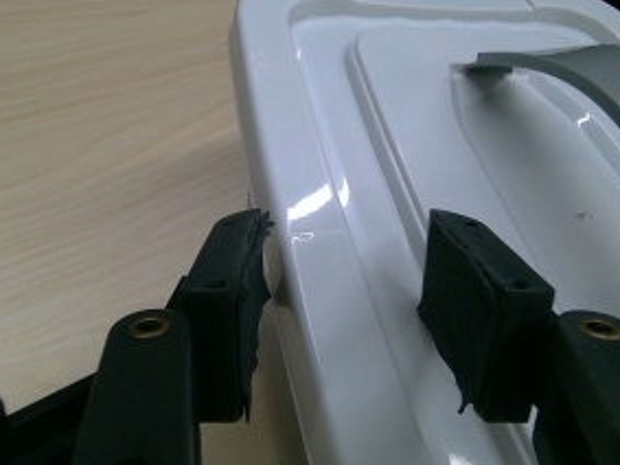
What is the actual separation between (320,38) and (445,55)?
0.049 m

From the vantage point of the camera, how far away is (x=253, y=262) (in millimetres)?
89

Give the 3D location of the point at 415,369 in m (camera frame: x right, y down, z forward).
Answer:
(0.022, 0.028, 0.098)

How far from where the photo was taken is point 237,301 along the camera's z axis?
0.253 ft

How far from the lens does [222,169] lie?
0.951 feet

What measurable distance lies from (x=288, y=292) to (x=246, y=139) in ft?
0.195

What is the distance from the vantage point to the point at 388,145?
152 millimetres

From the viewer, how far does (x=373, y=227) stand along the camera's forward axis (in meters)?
0.128

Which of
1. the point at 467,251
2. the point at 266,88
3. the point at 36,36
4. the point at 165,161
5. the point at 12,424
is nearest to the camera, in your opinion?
the point at 12,424

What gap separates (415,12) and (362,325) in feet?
0.465

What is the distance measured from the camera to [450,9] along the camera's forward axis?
0.625ft

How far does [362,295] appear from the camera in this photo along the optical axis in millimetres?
105

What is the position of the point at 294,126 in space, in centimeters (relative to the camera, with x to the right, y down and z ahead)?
(-0.4, -3.1, 13.7)

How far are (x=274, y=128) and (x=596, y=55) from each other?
90 mm

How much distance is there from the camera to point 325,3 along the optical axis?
0.589ft

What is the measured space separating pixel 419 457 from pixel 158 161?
23.9 cm

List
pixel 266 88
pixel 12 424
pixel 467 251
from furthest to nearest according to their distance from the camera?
pixel 266 88
pixel 467 251
pixel 12 424

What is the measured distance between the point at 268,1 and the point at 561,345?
0.151 meters

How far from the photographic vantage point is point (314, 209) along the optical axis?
4.64 inches

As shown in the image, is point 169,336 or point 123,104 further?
point 123,104

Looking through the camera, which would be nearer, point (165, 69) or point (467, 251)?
point (467, 251)

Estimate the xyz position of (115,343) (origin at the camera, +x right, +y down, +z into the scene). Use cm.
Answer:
(-2.7, 1.6, 6.7)

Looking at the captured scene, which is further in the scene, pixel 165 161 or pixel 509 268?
pixel 165 161
